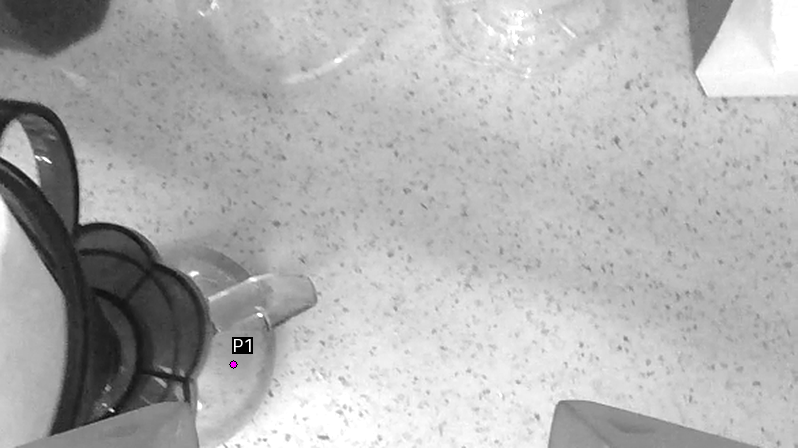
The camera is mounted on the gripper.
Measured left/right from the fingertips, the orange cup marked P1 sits seven centimetres left.
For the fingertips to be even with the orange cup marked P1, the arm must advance fourteen centimetres.
